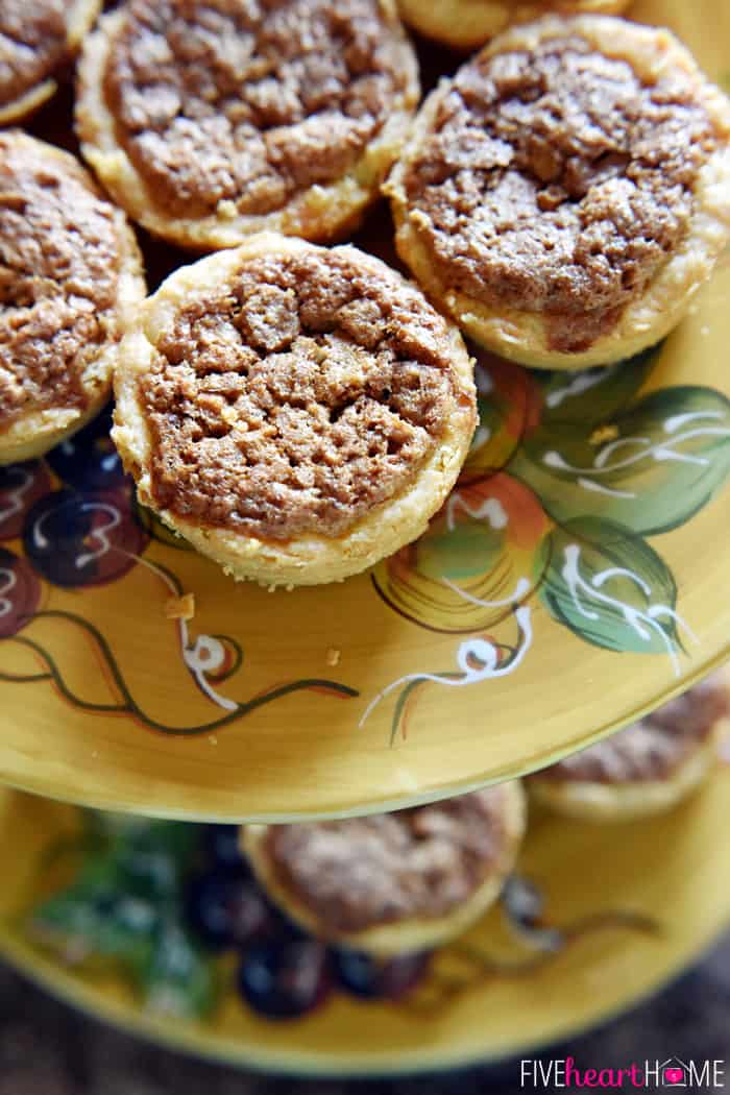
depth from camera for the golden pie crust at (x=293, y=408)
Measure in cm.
roughly 25.0 centimetres
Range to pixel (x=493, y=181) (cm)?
roughly 26.0 centimetres
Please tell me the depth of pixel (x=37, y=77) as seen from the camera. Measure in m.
roughly 0.273 metres
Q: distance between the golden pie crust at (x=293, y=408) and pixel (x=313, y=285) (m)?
roughly 0.021 metres
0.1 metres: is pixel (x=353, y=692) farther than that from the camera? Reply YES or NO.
YES
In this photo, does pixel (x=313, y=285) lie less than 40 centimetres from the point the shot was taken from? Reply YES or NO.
YES
